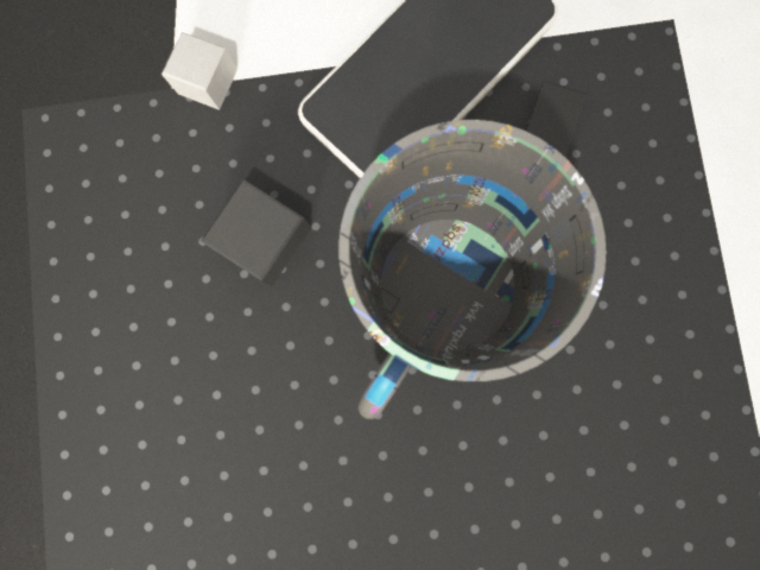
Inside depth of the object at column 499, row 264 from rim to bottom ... 4 inches
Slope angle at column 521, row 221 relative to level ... 85 degrees
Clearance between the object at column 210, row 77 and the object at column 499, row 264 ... 5 inches
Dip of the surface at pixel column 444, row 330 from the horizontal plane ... 0 degrees
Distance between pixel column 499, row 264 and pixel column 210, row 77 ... 7 inches
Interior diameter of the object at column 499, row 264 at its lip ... 3 inches
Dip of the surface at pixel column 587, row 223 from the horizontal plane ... 88 degrees
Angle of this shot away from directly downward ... 7 degrees
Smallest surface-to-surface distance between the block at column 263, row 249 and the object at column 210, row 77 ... 2 inches
